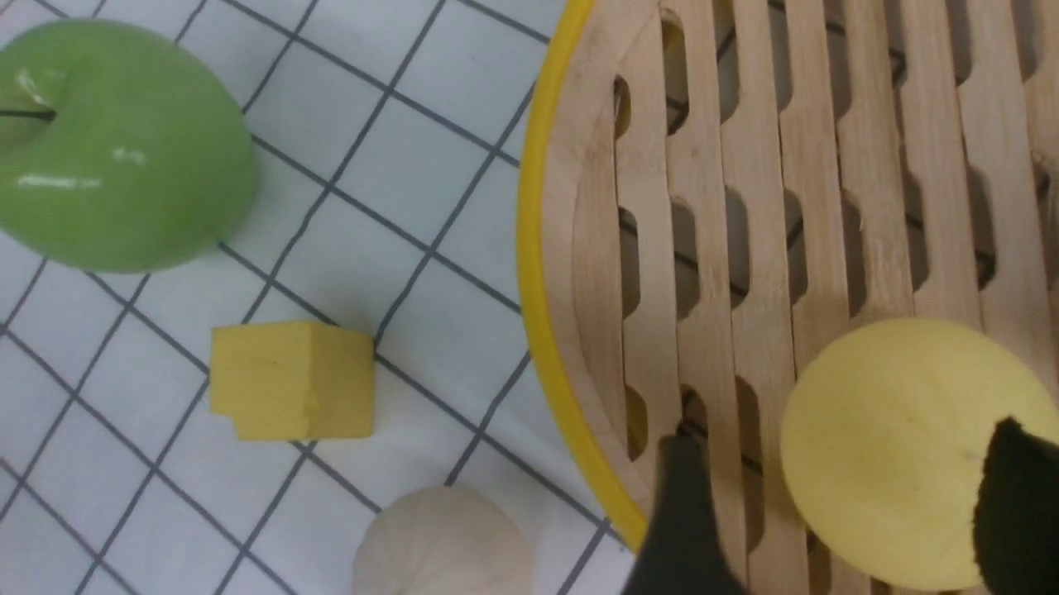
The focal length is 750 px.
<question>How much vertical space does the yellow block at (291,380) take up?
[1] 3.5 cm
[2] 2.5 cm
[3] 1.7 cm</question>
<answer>1</answer>
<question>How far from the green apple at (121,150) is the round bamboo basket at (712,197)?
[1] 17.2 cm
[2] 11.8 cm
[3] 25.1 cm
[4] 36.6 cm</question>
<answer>1</answer>
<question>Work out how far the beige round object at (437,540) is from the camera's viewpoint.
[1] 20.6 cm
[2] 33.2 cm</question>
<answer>1</answer>
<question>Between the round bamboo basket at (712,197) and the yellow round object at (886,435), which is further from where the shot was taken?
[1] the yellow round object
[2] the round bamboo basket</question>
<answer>2</answer>
